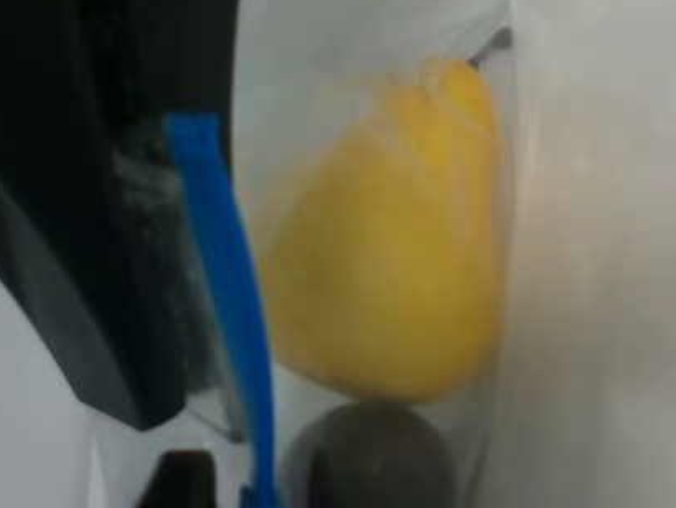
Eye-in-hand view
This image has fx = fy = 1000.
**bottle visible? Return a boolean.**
false

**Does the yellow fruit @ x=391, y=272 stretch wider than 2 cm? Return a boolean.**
true

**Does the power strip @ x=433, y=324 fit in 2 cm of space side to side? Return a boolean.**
I can't find the power strip in this picture.

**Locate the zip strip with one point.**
x=231, y=289

